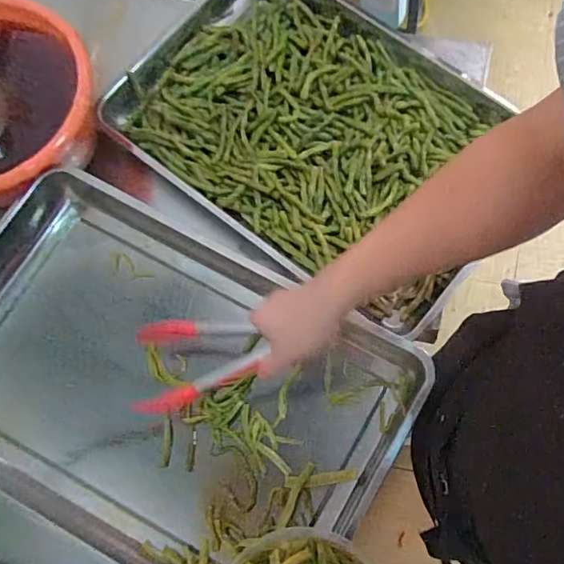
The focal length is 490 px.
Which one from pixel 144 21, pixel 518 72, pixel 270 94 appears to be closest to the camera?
pixel 270 94

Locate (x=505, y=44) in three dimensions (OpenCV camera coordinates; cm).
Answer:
(68.9, -70.6, 154.0)

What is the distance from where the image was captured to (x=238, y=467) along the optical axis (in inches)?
21.74

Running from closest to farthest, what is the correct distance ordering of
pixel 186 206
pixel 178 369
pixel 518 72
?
pixel 178 369, pixel 186 206, pixel 518 72

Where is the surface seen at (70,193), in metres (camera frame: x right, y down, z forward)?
(-0.257, -0.100, 0.693)

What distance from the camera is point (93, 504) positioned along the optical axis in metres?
0.551

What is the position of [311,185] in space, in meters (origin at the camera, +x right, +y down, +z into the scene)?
(0.047, -0.125, 0.704)

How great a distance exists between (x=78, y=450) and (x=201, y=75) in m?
0.538

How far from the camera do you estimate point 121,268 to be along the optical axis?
2.187ft

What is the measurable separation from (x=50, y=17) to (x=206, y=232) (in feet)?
1.081

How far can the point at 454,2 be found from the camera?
5.146 ft

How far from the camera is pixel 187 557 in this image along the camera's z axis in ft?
1.685

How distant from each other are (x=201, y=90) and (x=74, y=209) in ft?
0.817

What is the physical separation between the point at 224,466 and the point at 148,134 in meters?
0.468

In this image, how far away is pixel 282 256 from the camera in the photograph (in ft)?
2.121

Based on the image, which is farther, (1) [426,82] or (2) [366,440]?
(1) [426,82]

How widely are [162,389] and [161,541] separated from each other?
17.5 cm

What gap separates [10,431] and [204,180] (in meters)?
0.394

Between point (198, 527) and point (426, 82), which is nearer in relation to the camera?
point (198, 527)

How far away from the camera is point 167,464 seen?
565 mm

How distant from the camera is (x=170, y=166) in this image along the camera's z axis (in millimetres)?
733

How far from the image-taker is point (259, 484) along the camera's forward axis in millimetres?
541

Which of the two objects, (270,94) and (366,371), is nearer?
(366,371)
